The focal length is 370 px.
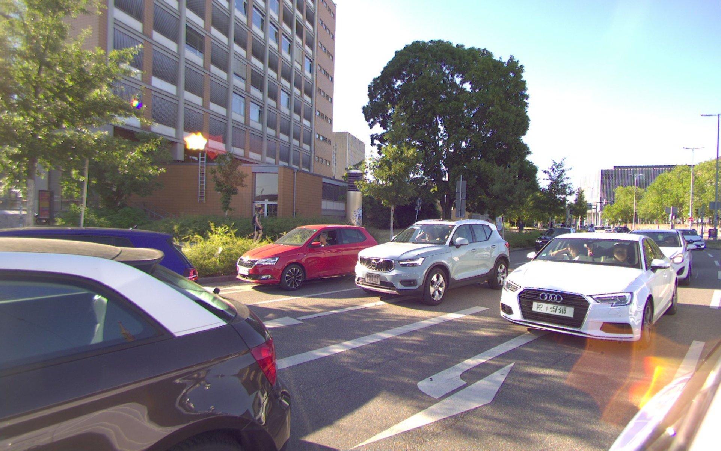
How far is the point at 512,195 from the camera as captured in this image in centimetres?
2251

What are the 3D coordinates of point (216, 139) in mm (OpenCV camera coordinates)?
(-14266, -8074, 38354)

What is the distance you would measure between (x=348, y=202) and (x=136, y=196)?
18.7 meters

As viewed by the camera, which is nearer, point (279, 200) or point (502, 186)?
point (502, 186)

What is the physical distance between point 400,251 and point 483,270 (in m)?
2.39

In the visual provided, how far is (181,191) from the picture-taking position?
29001mm

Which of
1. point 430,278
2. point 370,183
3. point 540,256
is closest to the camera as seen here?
point 540,256

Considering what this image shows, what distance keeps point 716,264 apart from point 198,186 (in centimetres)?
2994

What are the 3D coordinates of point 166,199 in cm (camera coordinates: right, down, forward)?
(-1486, -168, 2933)

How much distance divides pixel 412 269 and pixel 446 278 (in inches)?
34.2

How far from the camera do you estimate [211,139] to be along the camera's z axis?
37.6m

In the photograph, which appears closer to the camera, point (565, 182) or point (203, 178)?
point (203, 178)

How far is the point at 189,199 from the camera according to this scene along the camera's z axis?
28.9m

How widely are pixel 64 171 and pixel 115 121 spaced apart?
62.1 ft

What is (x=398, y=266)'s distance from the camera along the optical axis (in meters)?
6.91

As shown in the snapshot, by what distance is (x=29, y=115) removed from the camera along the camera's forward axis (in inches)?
295

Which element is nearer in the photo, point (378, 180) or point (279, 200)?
point (378, 180)

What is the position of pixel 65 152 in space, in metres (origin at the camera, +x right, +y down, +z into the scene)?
(-6.50, -1.48, 8.34)

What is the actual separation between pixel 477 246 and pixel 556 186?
94.2 feet

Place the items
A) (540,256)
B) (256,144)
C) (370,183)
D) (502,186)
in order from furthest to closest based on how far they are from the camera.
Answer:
(256,144)
(502,186)
(370,183)
(540,256)

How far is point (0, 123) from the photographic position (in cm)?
700

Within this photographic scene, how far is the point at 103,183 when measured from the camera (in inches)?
989

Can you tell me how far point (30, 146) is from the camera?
7.27 meters
